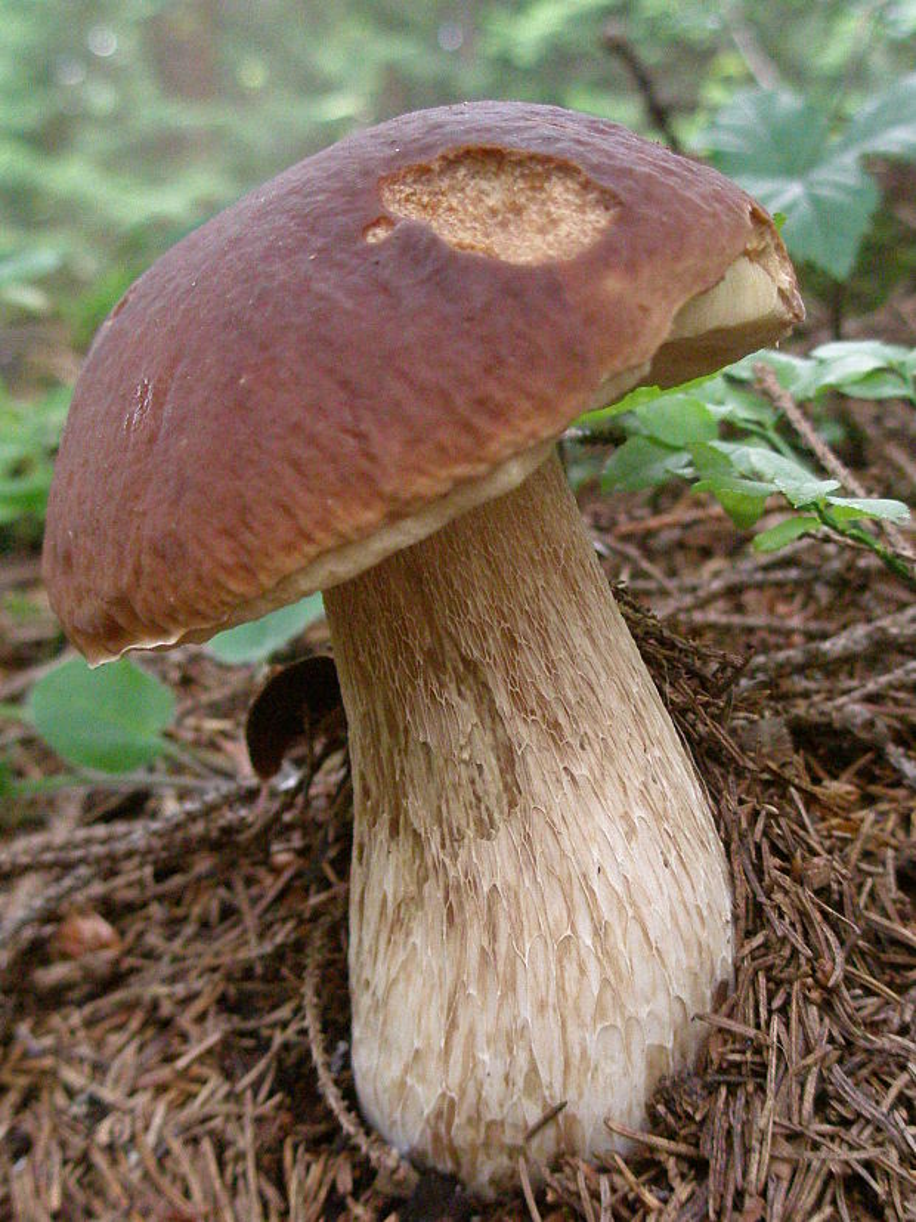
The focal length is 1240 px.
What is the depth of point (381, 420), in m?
0.141
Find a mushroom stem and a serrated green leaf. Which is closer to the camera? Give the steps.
Mushroom stem: at (514, 845), depth ≈ 17.8 cm
Serrated green leaf: at (797, 175), depth ≈ 32.7 cm
Compare the depths: 17.8 < 32.7
Closer: mushroom stem
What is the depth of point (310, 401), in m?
0.144
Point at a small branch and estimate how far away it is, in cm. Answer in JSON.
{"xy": [324, 1066], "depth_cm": 20.3}
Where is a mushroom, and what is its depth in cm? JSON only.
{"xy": [443, 582], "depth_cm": 18.0}
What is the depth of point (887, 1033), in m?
0.179
